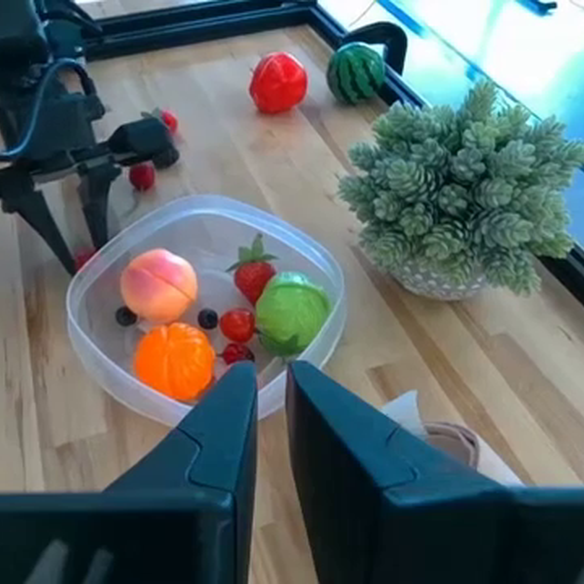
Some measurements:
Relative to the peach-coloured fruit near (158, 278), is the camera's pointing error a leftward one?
No.
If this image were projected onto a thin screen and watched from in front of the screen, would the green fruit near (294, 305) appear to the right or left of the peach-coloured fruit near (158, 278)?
Right.
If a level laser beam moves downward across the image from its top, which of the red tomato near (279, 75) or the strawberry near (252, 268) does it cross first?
The red tomato.
